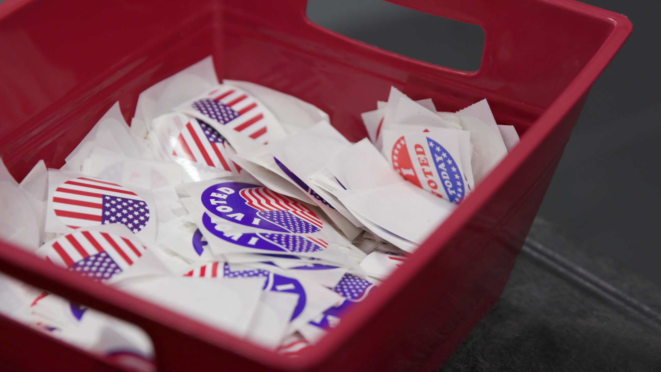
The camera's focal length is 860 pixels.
the i voted sticker seen at (263, 238) major axis length = 0.048 metres
depth to the i voted sticker seen at (263, 238) = 0.313 metres
